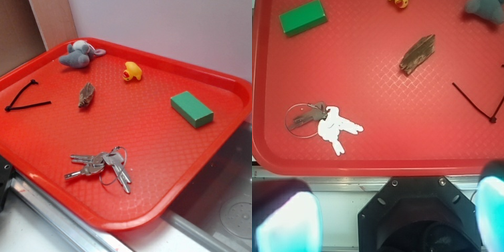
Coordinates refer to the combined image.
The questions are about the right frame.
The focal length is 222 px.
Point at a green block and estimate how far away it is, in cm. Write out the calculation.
Position in the image: (303, 17)
Edges: (282, 27), (323, 9)
Size in the image = sqrt((323 - 282)^2 + (27 - 9)^2) = 45 px
True size: about 6.1 cm
Depth = focal length * true size / size in the image = 222 * 6.1 / 45 = 30.1 cm
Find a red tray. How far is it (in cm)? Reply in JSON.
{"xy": [398, 162], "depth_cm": 28.6}
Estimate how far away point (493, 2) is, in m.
0.271
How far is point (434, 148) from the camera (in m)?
0.292
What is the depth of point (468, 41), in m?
0.304
